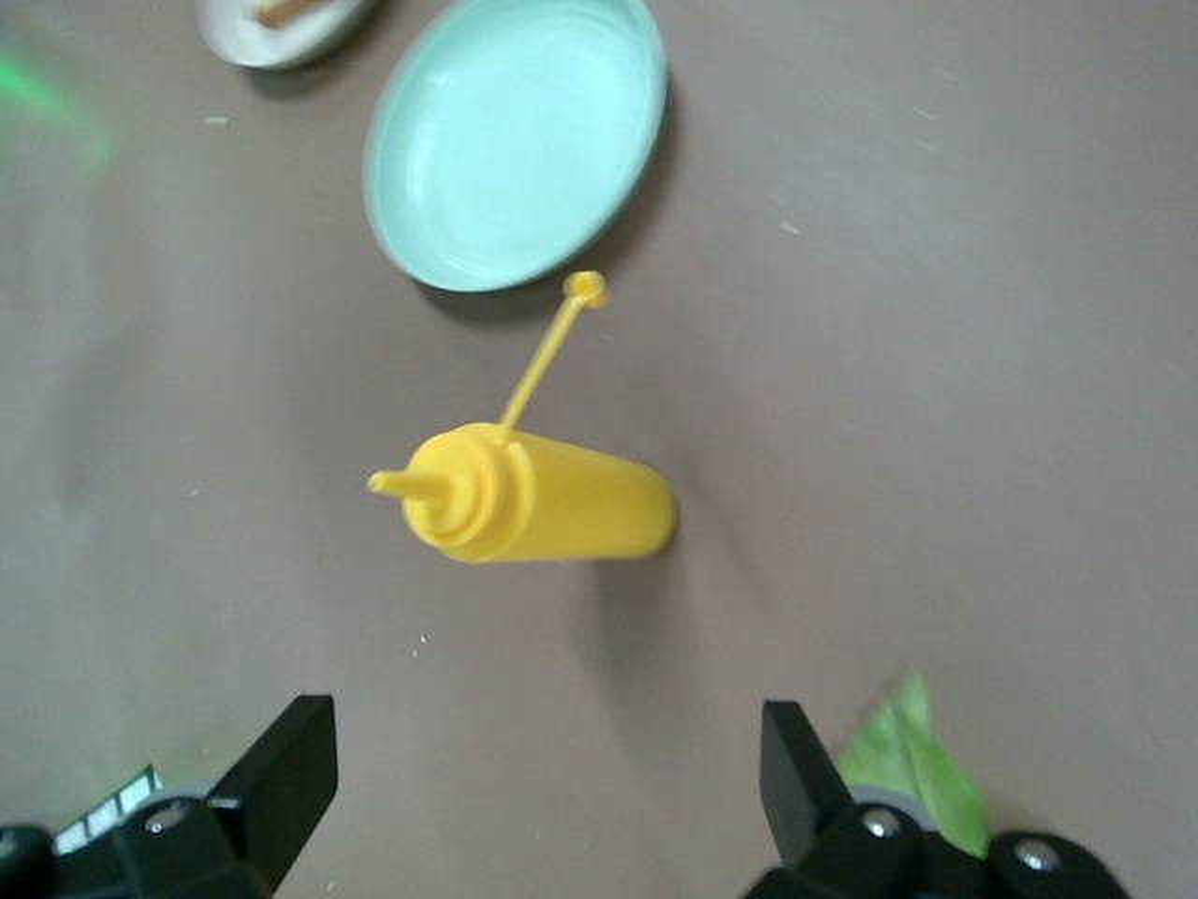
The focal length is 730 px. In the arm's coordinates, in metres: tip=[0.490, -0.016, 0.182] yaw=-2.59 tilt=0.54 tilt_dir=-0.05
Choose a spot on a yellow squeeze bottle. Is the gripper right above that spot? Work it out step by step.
Yellow squeeze bottle: pixel (489, 491)
Where the gripper would land: (760, 647)
Offset right in the image: about -0.045 m
Offset up in the image: about 0.058 m
Image right, in the arm's axes = (cos(yaw), sin(yaw)) = (cos(-2.59), sin(-2.59)) = (-0.852, -0.524)
Image up, in the arm's axes = (-sin(yaw), cos(yaw)) = (0.524, -0.852)
Move = offset right * image right + offset up * image up = -0.045 * (-0.852, -0.524) + 0.058 * (0.524, -0.852) = (0.069, -0.026) m
New position = tip + move = (0.490, -0.016) + (0.069, -0.026) = (0.559, -0.042) m
Distance to move = sqrt(0.069^2 + (-0.026)^2) = 0.074 m
Lined up (within 0.02 m)? 0.074 >= 0.02, so no
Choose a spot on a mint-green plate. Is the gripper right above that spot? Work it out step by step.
Mint-green plate: pixel (513, 132)
Where the gripper would land: (760, 647)
Offset right in the image: about -0.134 m
Offset up in the image: about 0.300 m
Image right, in the arm's axes = (cos(yaw), sin(yaw)) = (cos(-2.59), sin(-2.59)) = (-0.852, -0.524)
Image up, in the arm's axes = (-sin(yaw), cos(yaw)) = (0.524, -0.852)
Move = offset right * image right + offset up * image up = -0.134 * (-0.852, -0.524) + 0.300 * (0.524, -0.852) = (0.271, -0.185) m
New position = tip + move = (0.490, -0.016) + (0.271, -0.185) = (0.761, -0.201) m
Distance to move = sqrt(0.271^2 + (-0.185)^2) = 0.328 m
Lined up (within 0.02 m)? 0.328 >= 0.02, so no
